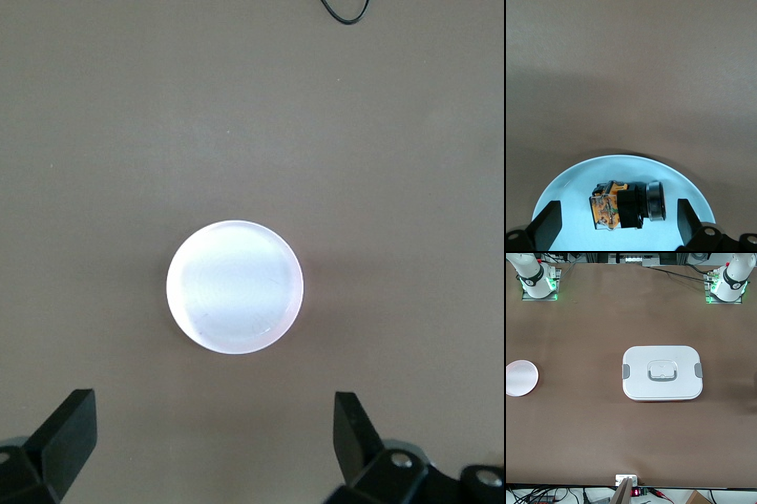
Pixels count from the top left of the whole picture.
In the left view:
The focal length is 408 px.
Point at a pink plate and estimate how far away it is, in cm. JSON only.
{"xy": [235, 287], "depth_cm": 55.8}
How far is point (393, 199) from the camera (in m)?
0.554
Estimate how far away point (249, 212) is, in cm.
55.3
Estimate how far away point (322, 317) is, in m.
0.572
